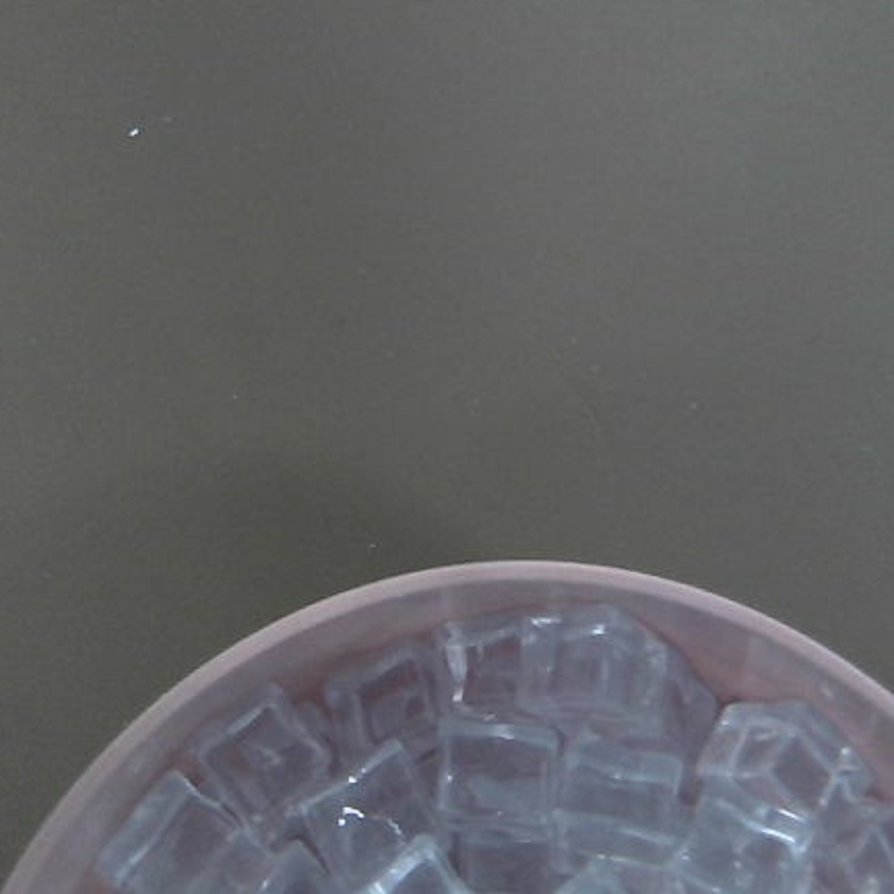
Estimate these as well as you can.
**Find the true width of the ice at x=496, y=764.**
0.9 in

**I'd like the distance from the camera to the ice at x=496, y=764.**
7.8 in

